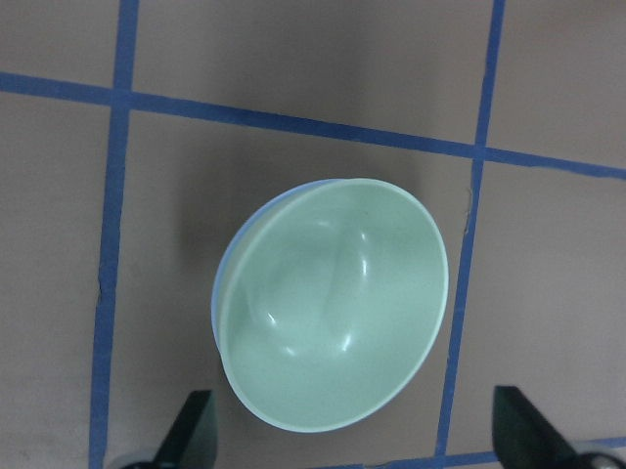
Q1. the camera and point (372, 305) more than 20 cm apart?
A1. yes

